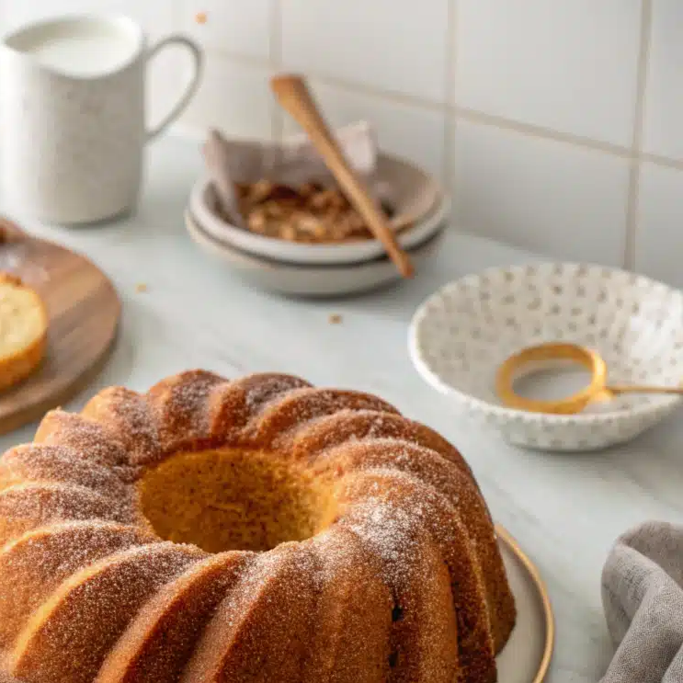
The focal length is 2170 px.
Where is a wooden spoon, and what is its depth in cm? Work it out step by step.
Position in the image: (338, 164)
Opposite edges: (280, 75), (410, 277)
Apparent span = √((410 − 280)² + (277 − 75)²) = 240 px
Real span ≈ 14.1 cm
Depth = focal length × real span / apparent span = 2170 × 14.1 / 240 = 127.5 cm
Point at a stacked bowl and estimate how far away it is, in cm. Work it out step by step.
Position in the image: (324, 259)
Opposite edges: (206, 253), (447, 221)
Apparent span = √((447 − 206)² + (253 − 221)²) = 243 px
Real span ≈ 14.2 cm
Depth = focal length × real span / apparent span = 2170 × 14.2 / 243 = 126.8 cm
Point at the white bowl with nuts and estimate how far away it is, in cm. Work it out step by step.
Position in the image: (321, 216)
Opposite edges: (197, 223), (449, 208)
Apparent span = √((449 − 197)² + (223 − 208)²) = 252 px
Real span ≈ 15.0 cm
Depth = focal length × real span / apparent span = 2170 × 15.0 / 252 = 129.2 cm
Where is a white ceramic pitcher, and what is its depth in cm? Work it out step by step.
Position in the image: (80, 115)
Opposite edges: (51, 221), (104, 17)
Apparent span = √((104 − 51)² + (221 − 17)²) = 211 px
Real span ≈ 13.0 cm
Depth = focal length × real span / apparent span = 2170 × 13.0 / 211 = 133.7 cm
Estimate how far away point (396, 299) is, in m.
1.292
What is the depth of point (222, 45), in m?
1.427
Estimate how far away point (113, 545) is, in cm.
97.1
